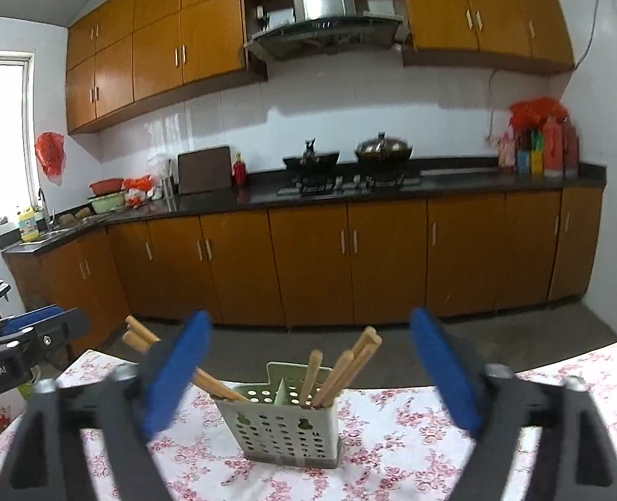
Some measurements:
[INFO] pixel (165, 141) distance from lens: 1.99 m
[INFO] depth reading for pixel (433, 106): 1.63 m
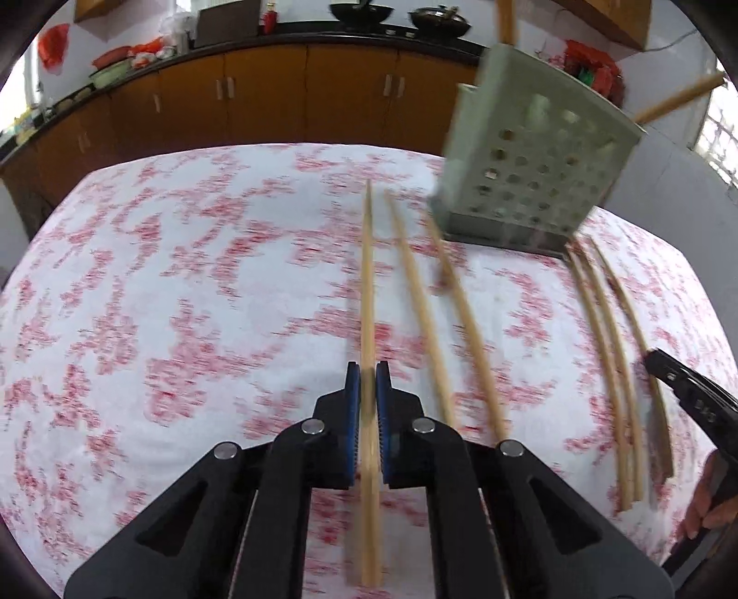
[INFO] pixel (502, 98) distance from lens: 0.11 m
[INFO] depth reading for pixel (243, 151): 0.25 m
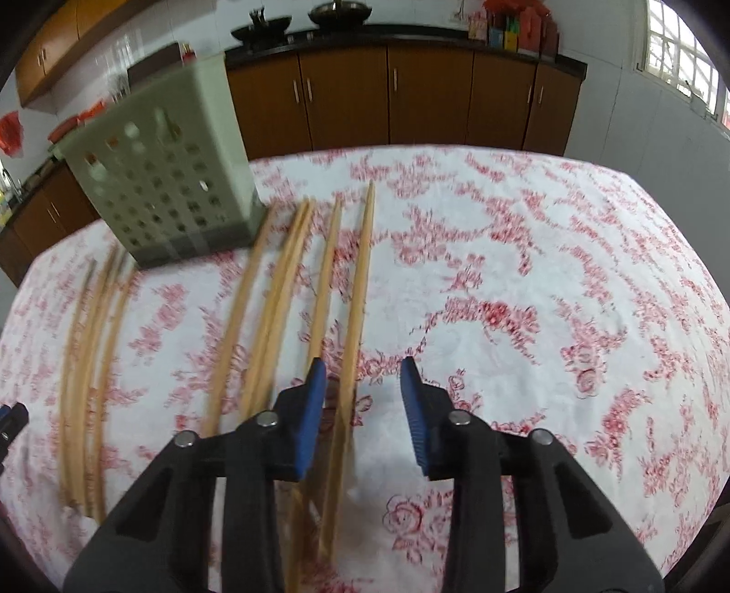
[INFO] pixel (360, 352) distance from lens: 0.15 m
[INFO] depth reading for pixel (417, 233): 0.20 m
